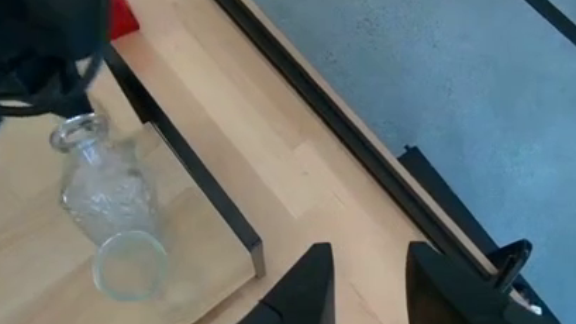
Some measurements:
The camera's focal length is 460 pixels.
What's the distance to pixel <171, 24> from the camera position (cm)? 59.5 cm
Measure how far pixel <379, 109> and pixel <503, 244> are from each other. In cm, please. 58.4 cm
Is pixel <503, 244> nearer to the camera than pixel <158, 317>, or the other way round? Pixel <158, 317>
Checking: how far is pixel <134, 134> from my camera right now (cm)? 49.3 cm
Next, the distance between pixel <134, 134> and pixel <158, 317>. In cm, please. 19.0 cm
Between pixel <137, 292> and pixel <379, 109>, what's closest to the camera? Pixel <137, 292>
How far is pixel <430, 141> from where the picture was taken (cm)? 147.8 cm
